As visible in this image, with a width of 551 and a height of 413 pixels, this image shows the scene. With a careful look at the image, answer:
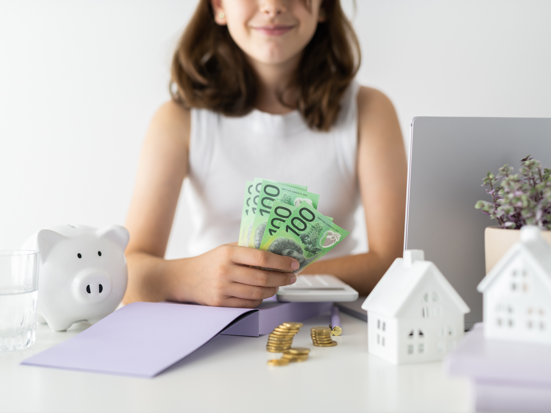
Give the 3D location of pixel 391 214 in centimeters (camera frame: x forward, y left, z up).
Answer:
(136, -35, -2)

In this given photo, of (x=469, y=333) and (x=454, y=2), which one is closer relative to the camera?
(x=469, y=333)

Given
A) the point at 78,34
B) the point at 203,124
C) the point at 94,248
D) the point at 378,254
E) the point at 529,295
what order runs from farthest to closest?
the point at 78,34 > the point at 203,124 > the point at 378,254 > the point at 94,248 > the point at 529,295

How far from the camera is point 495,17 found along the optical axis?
2.52 m

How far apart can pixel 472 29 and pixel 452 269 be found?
2.31m

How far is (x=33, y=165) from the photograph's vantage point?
2515 mm

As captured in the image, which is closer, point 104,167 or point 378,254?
point 378,254

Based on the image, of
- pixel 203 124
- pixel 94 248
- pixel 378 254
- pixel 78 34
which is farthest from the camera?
pixel 78 34

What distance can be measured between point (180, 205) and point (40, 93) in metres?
0.96

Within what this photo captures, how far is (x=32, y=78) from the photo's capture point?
8.17 feet

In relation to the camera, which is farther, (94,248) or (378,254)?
(378,254)

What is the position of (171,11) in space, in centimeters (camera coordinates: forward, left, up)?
(256, 58, 110)

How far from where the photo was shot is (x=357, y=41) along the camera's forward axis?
163 cm

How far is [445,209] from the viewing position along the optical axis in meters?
0.68

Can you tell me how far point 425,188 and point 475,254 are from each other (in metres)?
0.13

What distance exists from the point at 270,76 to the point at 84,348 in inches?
48.0

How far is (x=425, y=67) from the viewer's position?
2578mm

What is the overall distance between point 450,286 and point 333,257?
3.13ft

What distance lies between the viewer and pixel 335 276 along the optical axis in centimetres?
118

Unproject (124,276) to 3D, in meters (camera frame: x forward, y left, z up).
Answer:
(0.80, 0.26, -0.12)

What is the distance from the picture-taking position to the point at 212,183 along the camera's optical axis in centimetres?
154

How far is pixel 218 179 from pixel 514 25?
2.04 metres

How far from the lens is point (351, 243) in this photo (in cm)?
169
